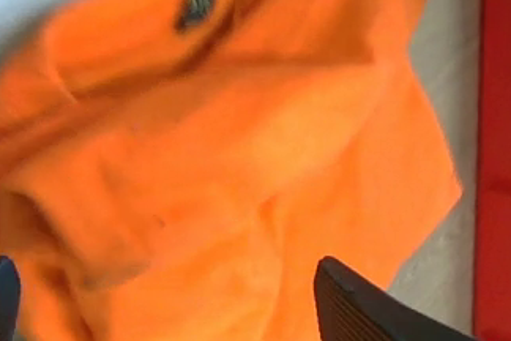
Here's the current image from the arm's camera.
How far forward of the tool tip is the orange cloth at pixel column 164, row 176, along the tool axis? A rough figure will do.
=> That'd be 3 cm.
